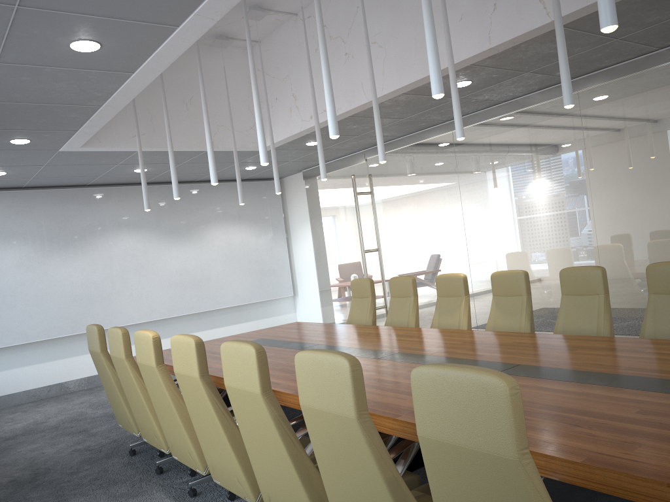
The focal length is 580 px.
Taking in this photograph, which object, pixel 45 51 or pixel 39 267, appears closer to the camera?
pixel 45 51

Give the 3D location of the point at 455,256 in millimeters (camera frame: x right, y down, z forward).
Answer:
(1822, 84, 8757)

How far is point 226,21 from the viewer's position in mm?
7600

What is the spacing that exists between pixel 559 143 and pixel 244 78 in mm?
4535

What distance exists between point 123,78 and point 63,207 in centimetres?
571

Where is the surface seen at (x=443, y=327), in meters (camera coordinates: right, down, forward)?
(1.22, 0.86, 6.55)

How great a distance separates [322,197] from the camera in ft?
37.2

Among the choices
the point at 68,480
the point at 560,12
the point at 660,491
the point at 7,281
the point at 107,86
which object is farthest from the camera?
the point at 7,281

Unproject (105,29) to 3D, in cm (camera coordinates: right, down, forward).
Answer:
(-154, -149, 388)

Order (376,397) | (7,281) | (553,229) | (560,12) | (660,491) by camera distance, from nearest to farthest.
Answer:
(660,491) < (376,397) < (560,12) < (553,229) < (7,281)

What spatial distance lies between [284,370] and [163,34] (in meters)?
2.74

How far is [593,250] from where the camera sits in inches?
276

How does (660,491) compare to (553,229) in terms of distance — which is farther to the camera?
(553,229)

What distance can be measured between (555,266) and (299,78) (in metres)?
4.15

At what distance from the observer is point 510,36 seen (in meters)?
5.13

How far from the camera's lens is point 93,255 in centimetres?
1003

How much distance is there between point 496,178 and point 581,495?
494 centimetres

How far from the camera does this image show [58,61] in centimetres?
434

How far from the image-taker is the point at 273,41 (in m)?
8.20

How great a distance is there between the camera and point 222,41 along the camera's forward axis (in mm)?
7994

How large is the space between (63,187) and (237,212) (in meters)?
3.23

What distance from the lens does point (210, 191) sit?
11.4 meters

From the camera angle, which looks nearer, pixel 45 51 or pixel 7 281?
pixel 45 51
